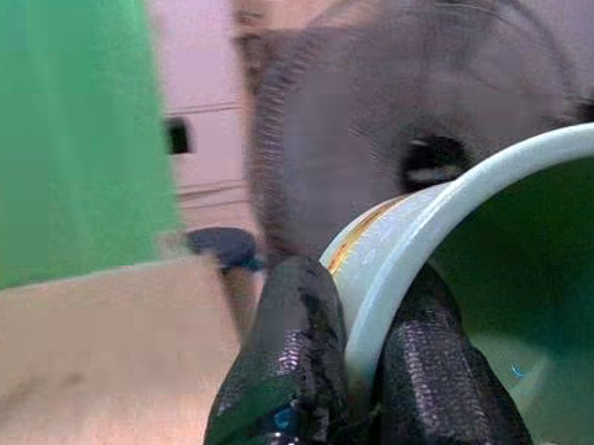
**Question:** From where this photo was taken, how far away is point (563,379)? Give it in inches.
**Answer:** 5.5 in

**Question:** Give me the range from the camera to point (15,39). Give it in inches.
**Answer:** 17.9 in

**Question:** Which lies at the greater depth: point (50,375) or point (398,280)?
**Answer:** point (50,375)

